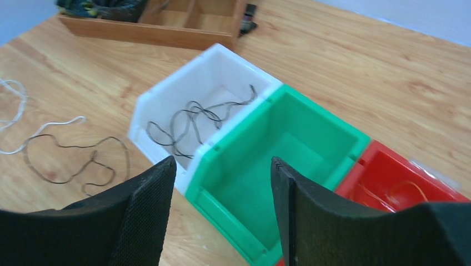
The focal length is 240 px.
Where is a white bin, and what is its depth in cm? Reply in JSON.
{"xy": [211, 81], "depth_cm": 38.0}
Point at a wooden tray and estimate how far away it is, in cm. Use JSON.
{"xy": [196, 23], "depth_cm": 47.9}
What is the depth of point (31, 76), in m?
0.438
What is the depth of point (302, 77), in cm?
41.5
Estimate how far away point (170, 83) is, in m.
0.313
